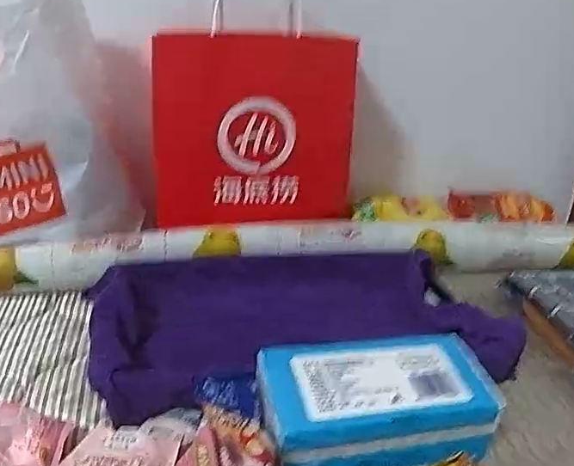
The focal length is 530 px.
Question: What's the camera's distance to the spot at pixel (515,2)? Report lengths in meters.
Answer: 0.678 meters

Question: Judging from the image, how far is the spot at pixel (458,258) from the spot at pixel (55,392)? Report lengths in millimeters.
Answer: 477 millimeters

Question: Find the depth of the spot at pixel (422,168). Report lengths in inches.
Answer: 30.2 inches

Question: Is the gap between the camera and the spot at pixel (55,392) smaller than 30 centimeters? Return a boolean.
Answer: false

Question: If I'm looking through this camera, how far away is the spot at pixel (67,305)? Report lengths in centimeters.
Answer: 52.5 centimeters

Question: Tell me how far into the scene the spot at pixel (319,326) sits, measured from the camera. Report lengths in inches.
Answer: 19.8 inches

